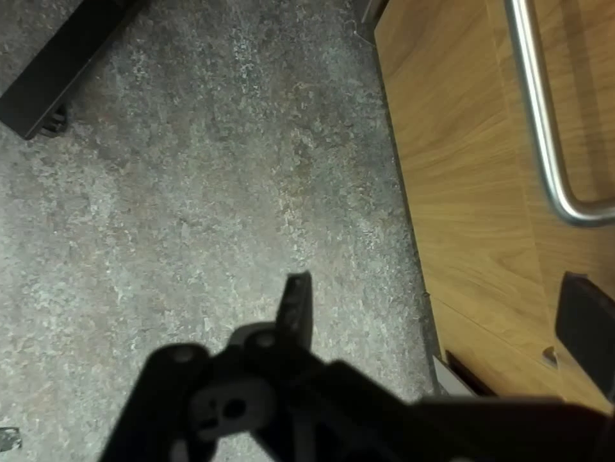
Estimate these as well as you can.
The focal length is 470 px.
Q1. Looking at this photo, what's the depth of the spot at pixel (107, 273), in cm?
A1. Around 88.2 cm.

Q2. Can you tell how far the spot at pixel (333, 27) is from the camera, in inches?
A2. Around 34.8 in.

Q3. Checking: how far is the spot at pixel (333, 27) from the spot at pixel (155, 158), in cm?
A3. Around 41.0 cm.

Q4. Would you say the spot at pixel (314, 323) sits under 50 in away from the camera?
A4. Yes.

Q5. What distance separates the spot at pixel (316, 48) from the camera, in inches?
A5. Around 34.8 in.

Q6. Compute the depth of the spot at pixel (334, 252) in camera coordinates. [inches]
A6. Around 35.1 in.

